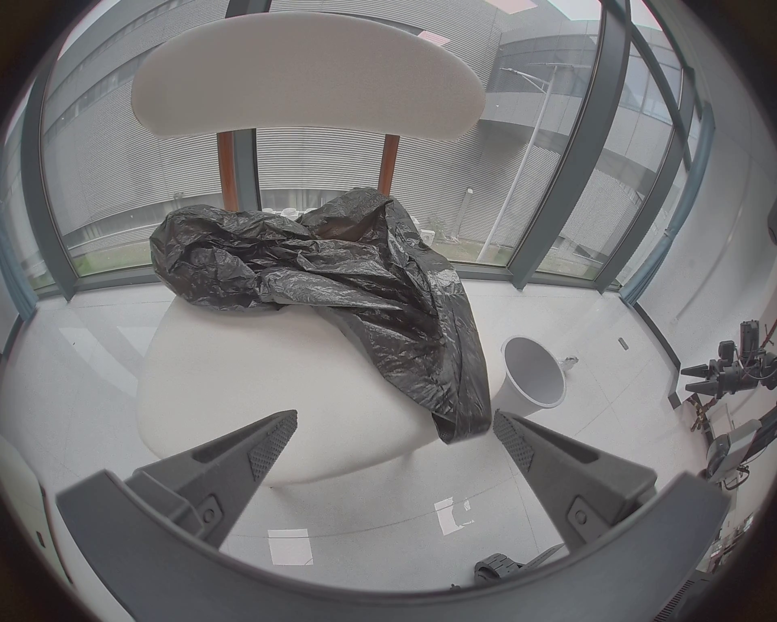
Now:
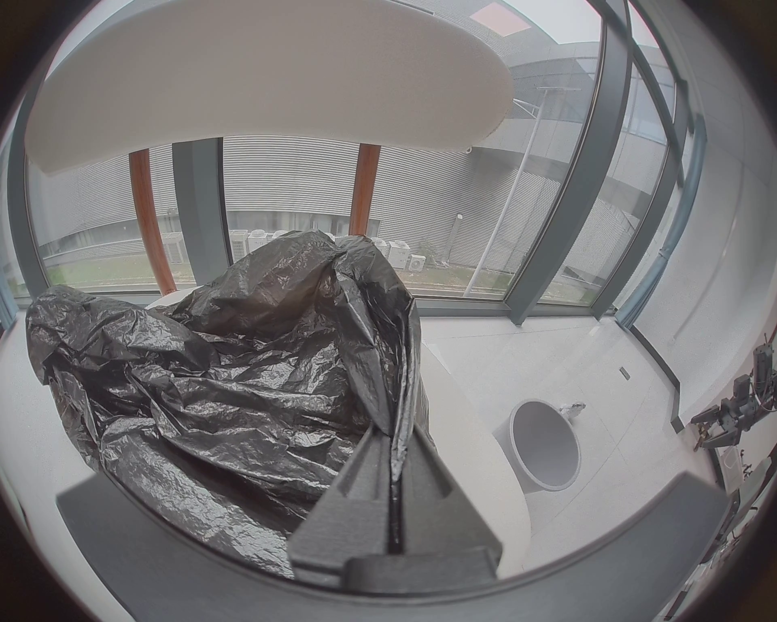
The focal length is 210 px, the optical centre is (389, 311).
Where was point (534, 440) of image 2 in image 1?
[528, 377]
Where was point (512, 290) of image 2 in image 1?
[514, 258]
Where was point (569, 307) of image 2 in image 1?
[571, 279]
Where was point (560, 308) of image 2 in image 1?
[562, 279]
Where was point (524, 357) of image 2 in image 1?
[525, 318]
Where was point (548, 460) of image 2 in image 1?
[539, 392]
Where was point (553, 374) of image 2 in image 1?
[552, 335]
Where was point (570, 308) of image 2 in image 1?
[572, 279]
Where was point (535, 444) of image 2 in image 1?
[529, 380]
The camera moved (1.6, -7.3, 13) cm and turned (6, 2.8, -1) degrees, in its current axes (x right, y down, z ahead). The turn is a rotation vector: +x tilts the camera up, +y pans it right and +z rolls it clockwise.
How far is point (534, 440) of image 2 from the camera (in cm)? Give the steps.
Match in image 1: (528, 377)
Lens distortion: too large to triangulate
Estimated depth ≈ 44.2 cm
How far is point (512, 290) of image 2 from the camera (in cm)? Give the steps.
Match in image 1: (514, 258)
Lens distortion: too large to triangulate
Estimated depth ≈ 108.6 cm
